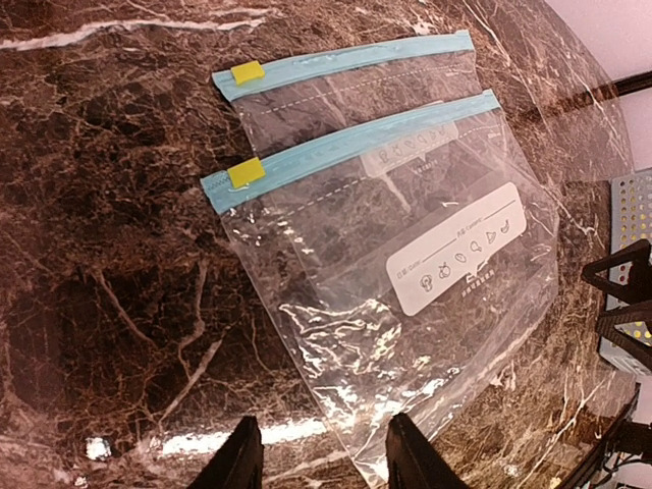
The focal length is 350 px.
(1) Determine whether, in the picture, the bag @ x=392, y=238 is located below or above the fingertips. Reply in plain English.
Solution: The bag @ x=392, y=238 appears above the fingertips in the picture.
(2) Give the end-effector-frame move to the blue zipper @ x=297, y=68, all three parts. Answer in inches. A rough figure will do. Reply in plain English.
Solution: 1 in left, 4 in up and 5 in forward in the gripper frame.
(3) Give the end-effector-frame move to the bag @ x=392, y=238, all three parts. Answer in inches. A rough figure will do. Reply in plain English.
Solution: 1 in right, 1 in up and 4 in forward in the gripper frame.
